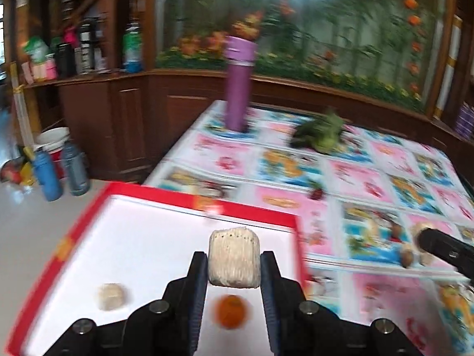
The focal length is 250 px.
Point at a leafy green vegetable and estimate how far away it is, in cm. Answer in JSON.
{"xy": [321, 130], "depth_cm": 48.7}
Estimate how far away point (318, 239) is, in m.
0.326
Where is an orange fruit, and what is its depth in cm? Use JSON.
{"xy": [230, 311], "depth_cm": 20.2}
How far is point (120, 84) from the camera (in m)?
1.249
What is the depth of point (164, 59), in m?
1.303
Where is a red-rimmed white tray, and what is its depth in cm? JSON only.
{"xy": [160, 200], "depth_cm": 32.8}
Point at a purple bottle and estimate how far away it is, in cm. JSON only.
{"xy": [241, 85], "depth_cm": 52.6}
